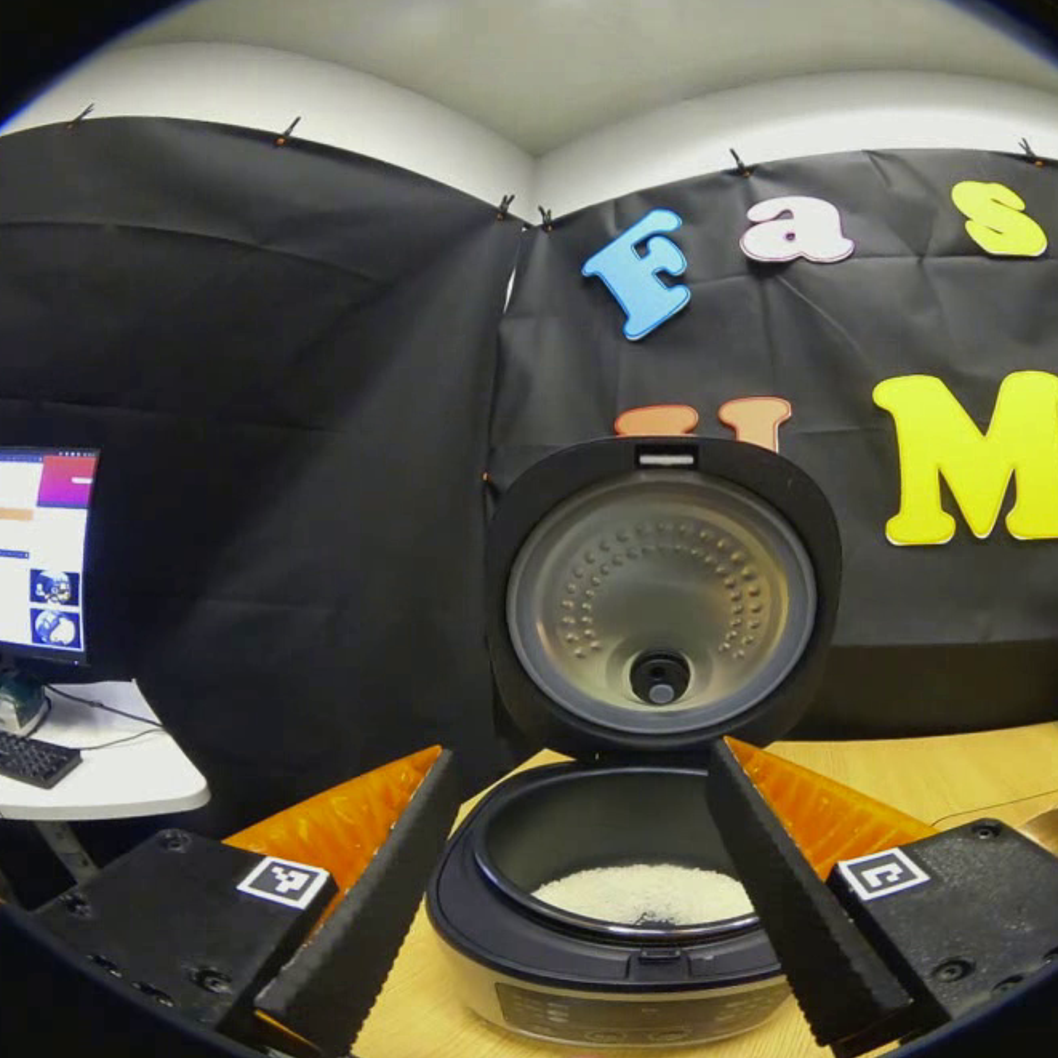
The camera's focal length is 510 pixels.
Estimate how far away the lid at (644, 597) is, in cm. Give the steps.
Actual size ≈ 21.7 cm
Opposite edges: (488, 597), (833, 597)
Size in the image = 833 - 488 = 345 px
Distance from the camera = focal length × actual size / size in the image = 510 × 21.7 / 345 = 32.1 cm
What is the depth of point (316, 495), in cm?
77.8
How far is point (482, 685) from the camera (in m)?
0.99
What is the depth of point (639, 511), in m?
0.29
